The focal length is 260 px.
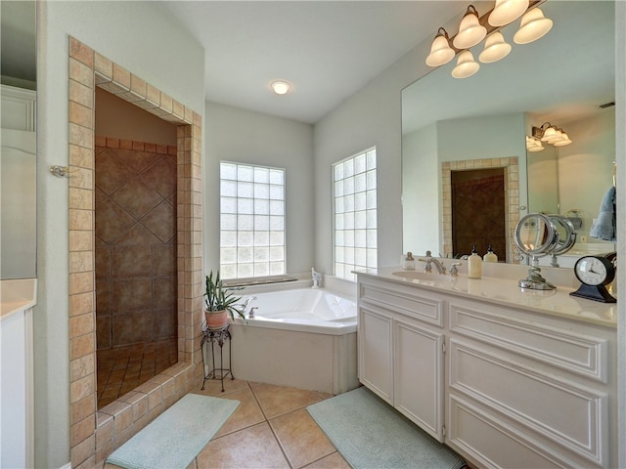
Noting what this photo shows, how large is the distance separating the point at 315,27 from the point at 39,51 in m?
1.63

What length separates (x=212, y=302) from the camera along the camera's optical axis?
7.18 ft

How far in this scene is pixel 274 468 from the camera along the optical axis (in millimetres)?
1394

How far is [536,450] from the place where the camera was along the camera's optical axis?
1037 mm

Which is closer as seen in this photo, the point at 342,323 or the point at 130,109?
the point at 342,323

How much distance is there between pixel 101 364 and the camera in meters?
2.31

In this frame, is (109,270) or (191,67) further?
(109,270)

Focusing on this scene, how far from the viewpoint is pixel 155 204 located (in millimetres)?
2857

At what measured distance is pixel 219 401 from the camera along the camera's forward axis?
6.41ft

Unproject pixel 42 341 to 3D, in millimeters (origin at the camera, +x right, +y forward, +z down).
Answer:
(-1254, 1221, 496)

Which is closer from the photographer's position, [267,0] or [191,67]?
[267,0]

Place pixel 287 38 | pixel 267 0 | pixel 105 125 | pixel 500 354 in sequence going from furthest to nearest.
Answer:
1. pixel 105 125
2. pixel 287 38
3. pixel 267 0
4. pixel 500 354

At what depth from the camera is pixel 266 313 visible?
3.04 m

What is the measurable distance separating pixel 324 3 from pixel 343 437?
2.77 meters

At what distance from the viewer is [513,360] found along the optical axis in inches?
43.7

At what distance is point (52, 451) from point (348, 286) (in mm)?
2459

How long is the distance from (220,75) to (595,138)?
111 inches

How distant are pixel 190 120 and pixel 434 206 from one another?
2052mm

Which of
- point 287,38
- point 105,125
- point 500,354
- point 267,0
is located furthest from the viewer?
point 105,125

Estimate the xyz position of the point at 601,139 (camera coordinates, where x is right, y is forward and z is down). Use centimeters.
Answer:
(139, 127, -46)

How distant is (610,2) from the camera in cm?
121

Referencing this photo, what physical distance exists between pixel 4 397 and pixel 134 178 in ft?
7.29

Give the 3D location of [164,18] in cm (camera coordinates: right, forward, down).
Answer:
(-105, 186, -153)
